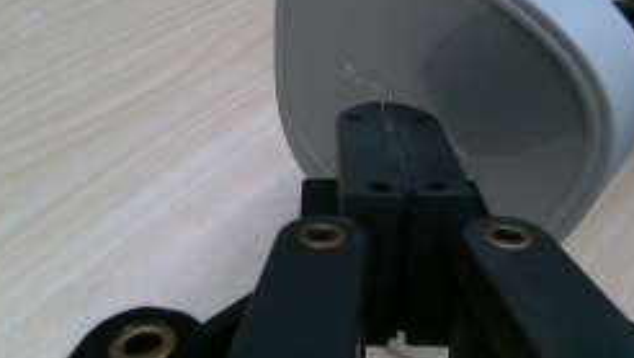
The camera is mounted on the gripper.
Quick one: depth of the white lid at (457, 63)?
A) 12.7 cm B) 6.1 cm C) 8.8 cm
C
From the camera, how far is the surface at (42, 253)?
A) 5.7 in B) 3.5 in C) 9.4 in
C
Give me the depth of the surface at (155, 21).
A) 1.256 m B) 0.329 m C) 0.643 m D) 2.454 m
B
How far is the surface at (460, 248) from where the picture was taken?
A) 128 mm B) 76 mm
B
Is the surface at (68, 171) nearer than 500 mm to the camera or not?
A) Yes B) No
A
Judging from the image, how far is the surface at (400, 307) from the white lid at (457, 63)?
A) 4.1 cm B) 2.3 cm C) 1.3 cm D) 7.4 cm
A
